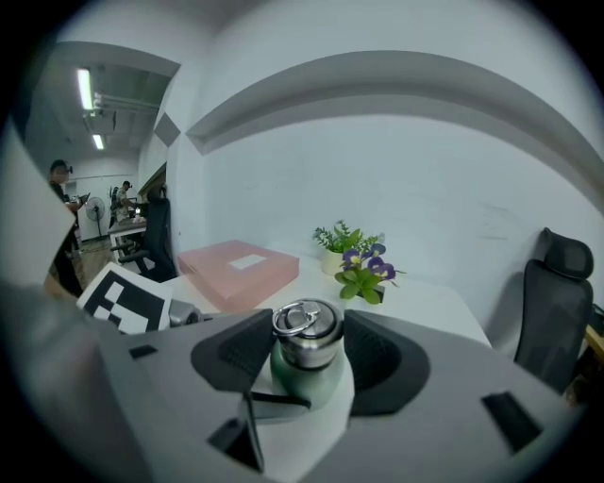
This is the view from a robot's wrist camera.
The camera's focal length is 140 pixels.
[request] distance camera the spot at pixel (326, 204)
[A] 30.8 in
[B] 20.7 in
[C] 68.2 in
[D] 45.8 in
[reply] B
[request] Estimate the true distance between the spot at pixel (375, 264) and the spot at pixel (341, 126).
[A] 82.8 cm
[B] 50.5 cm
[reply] B
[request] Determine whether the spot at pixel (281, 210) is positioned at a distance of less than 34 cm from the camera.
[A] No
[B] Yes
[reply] A
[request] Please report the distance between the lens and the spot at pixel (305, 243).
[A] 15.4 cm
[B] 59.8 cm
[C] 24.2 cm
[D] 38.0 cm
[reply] B
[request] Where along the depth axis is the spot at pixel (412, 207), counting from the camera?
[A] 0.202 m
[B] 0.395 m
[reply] B
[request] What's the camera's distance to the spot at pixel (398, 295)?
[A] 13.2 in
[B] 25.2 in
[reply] A
